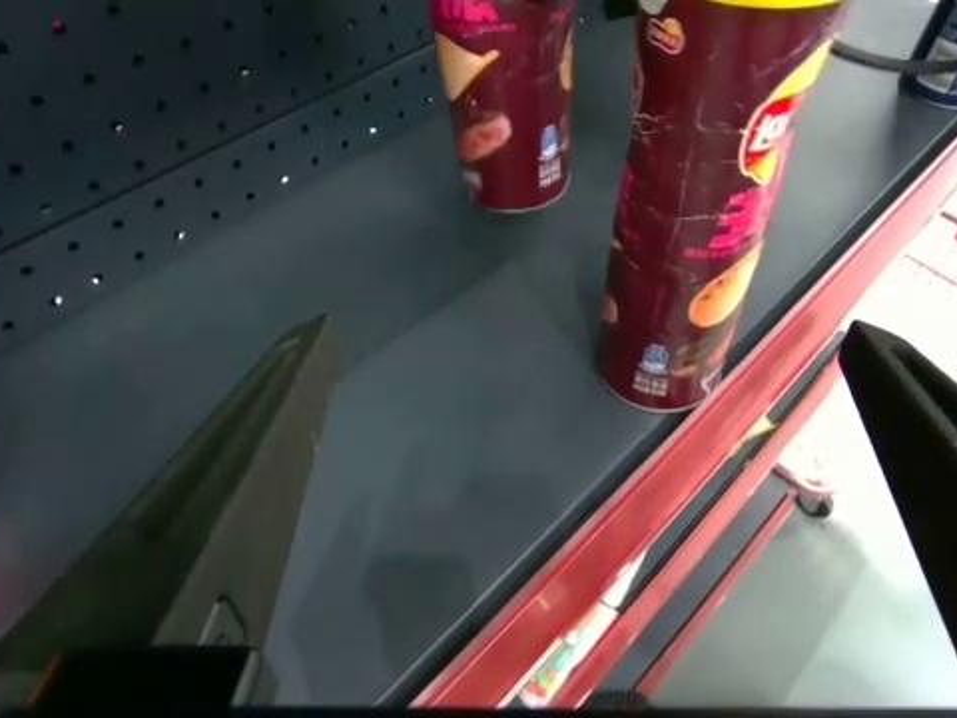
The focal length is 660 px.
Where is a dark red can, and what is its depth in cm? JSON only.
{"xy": [734, 52], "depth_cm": 18.6}
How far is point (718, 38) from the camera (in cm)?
18.6
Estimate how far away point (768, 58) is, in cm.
18.6
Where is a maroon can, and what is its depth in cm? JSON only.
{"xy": [503, 38], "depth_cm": 30.4}
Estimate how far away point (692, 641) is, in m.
1.086
